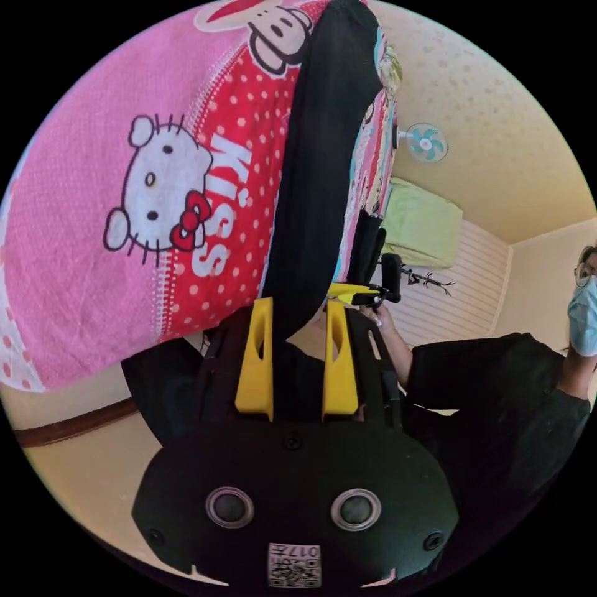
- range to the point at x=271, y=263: 175 mm
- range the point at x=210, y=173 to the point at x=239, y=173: 25 mm
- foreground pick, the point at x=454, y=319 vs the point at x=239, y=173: the point at x=239, y=173
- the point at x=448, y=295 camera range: 1849 mm
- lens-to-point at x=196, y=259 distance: 99 mm
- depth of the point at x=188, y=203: 78 mm
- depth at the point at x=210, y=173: 81 mm
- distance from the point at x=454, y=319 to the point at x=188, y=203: 2819 mm
